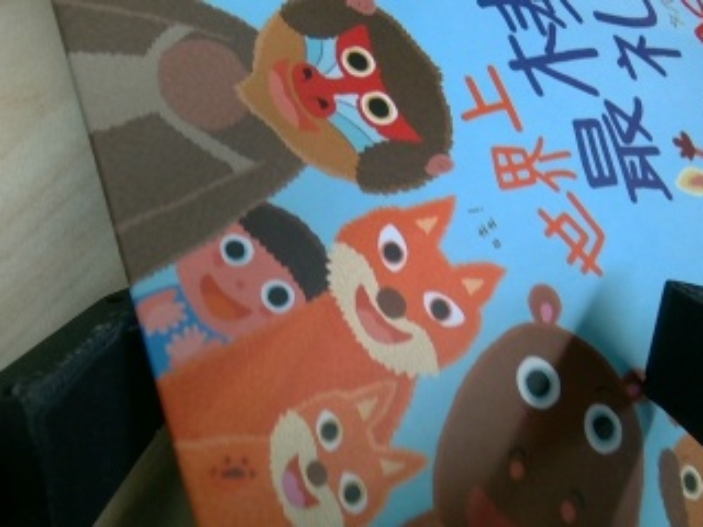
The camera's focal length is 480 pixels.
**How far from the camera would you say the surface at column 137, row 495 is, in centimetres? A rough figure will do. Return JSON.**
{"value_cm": 9}

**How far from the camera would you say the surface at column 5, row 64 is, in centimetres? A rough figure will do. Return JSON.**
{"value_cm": 11}

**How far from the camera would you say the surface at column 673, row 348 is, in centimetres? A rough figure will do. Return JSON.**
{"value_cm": 8}

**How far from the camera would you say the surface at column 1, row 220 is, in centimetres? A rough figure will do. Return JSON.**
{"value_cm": 10}

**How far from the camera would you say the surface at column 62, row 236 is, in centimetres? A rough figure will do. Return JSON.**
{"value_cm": 10}

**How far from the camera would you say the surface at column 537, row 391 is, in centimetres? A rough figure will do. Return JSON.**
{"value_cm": 8}

